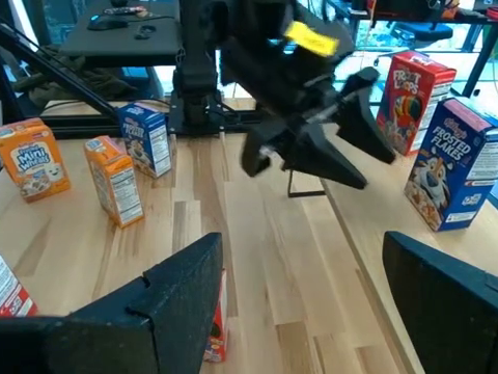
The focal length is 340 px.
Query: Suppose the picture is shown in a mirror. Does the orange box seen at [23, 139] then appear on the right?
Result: yes
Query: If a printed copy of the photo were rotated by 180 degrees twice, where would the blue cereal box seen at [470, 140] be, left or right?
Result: right
